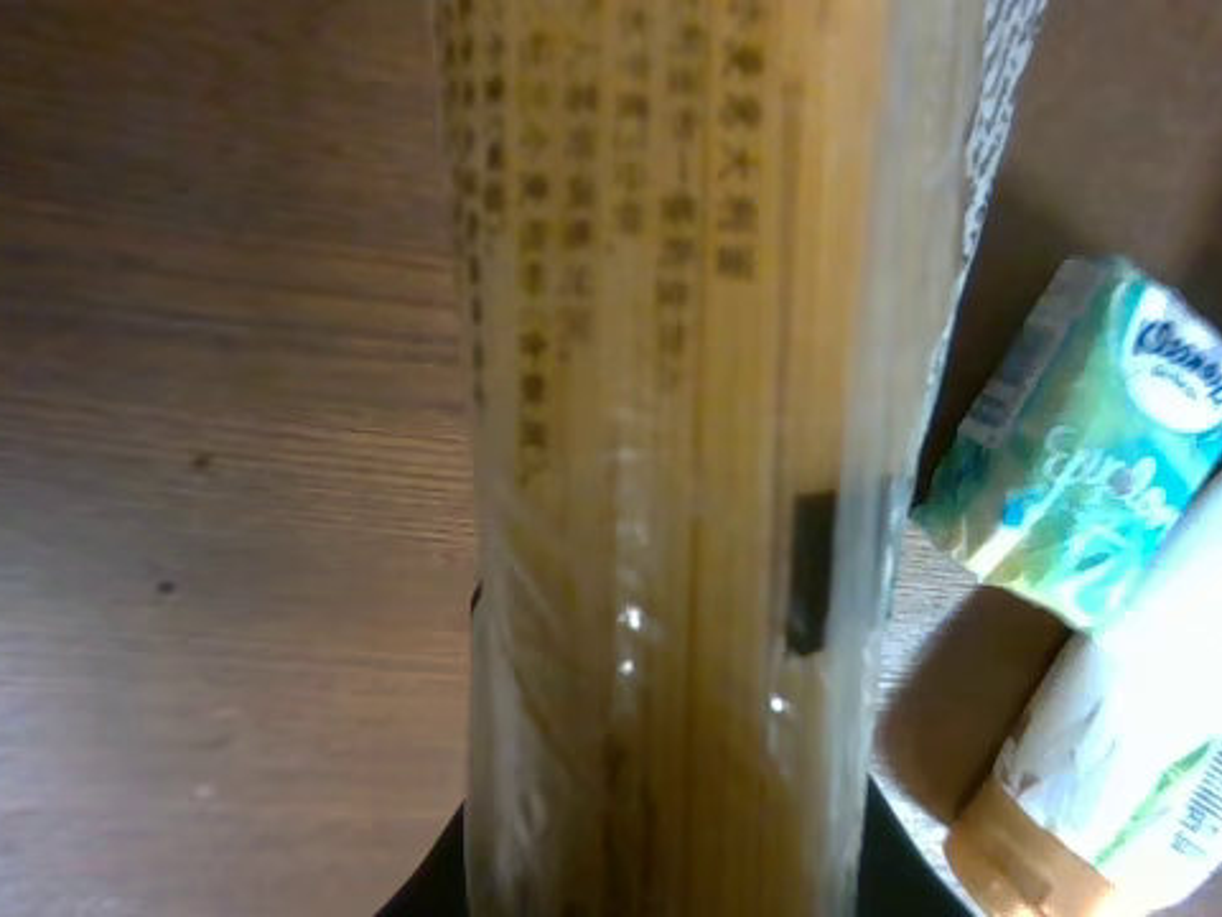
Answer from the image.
**Question:** Would the small teal packet @ 1116,403 go between two walls 40 millimetres apart? (yes/no)
**Answer:** No.

**Question:** I'm curious how long the small teal packet @ 1116,403 is. Tell me briefly.
**Answer:** 75 millimetres or so.

